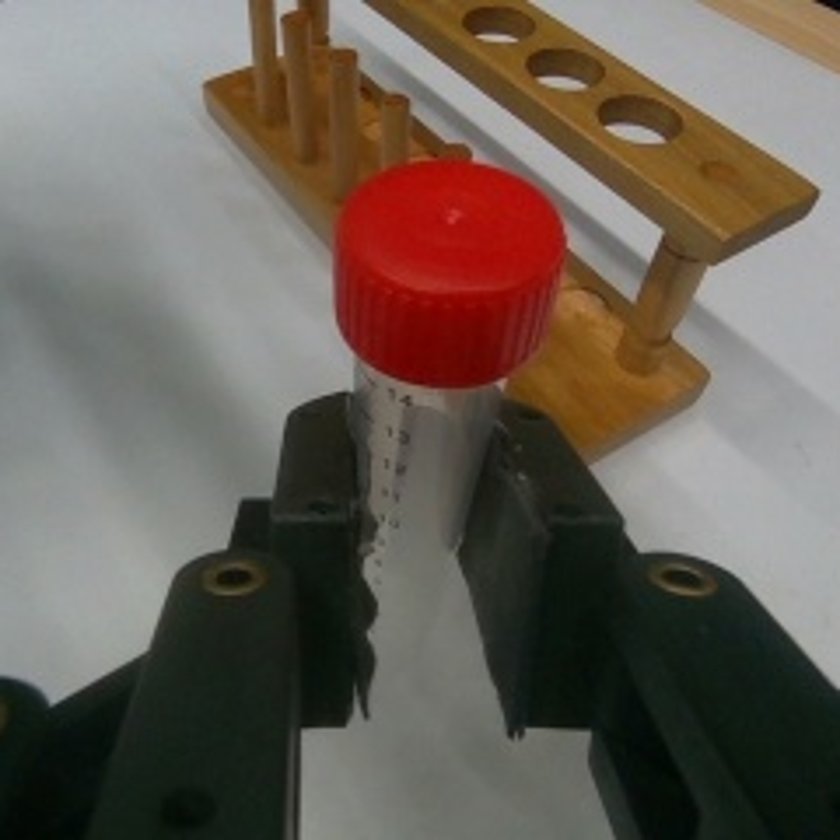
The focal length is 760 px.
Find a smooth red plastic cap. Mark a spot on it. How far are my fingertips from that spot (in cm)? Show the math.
Where the fingertips would meet: at (398, 463), depth ≈ 11.2 cm
Smooth red plastic cap: at (449, 236), depth ≈ 5.7 cm
Forward = object depth - fingertip depth = 5.7 - 11.2 = -5.5 cm
Right of the fingertips ≈ -0.1 cm
Down from the fingertips ≈ -2.0 cm
Straight-line distance = √(forward² + right² + down²) = √((-5.5)² + (-0.1)² + (-2.0)²) = 5.9 cm
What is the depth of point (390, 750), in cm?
19.1
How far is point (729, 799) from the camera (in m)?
0.049
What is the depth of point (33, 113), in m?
0.359
